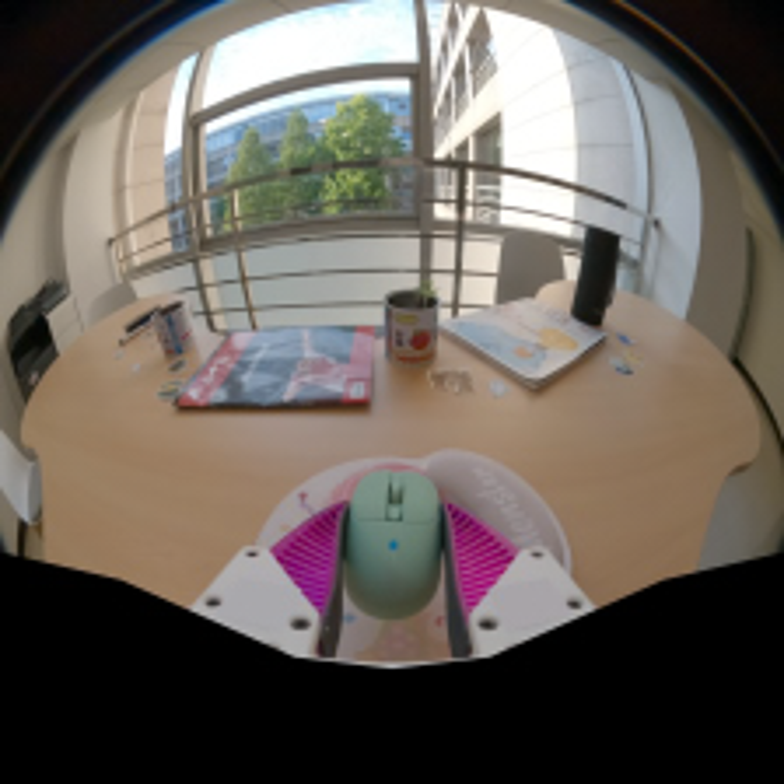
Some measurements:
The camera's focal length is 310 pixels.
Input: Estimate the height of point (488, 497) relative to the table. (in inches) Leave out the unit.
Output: 0.9
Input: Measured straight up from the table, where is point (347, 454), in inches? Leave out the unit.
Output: 0.0
